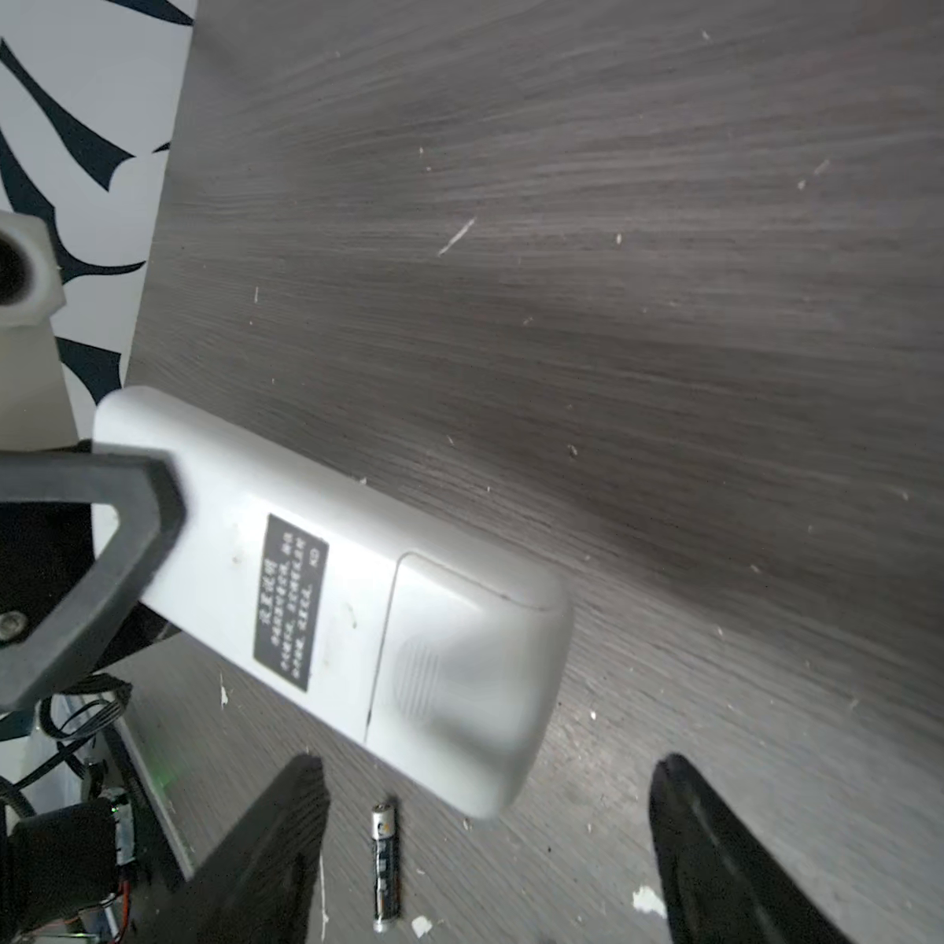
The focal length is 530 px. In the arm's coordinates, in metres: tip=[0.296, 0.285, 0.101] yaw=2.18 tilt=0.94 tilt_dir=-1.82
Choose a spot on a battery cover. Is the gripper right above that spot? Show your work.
Battery cover: at (462, 678)
Going straight down, the gripper lands at: (486, 780)
Offset right in the picture ≈ -0.006 m
Offset up in the picture ≈ 0.015 m
Picture right, in the arm's axes = (cos(yaw), sin(yaw)) = (cos(2.18), sin(2.18)) = (-0.572, 0.820)
Picture up, in the arm's axes = (-sin(yaw), cos(yaw)) = (-0.820, -0.572)
Move = offset right × picture right + offset up × picture up = -0.006 × (-0.572, 0.820) + 0.015 × (-0.820, -0.572) = (-0.009, -0.013) m
Goal = tip + move = (0.296, 0.285) + (-0.009, -0.013) = (0.287, 0.272) m
Length of the move = √((-0.009)² + (-0.013)²) = 0.016 m
Lined up (within 0.02 m)? 0.016 < 0.02, so yes
